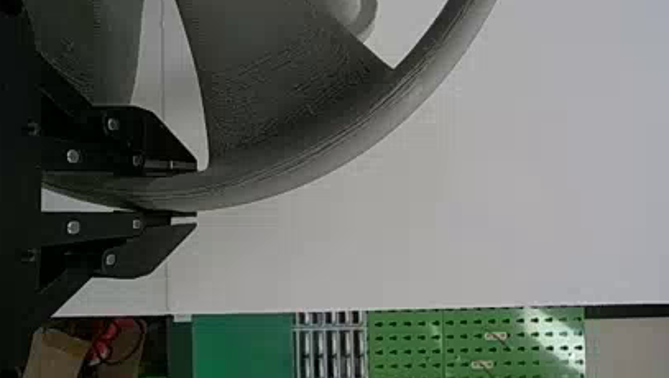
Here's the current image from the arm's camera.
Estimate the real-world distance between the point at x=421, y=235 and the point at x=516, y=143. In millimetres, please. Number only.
144
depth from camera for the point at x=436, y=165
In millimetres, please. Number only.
384
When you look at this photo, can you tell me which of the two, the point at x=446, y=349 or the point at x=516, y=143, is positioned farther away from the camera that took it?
point at x=446, y=349
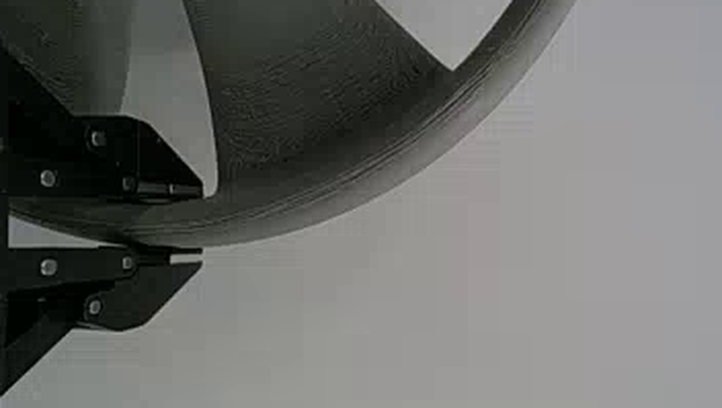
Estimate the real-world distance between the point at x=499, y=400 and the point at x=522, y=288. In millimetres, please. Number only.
63
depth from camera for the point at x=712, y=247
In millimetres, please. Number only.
235
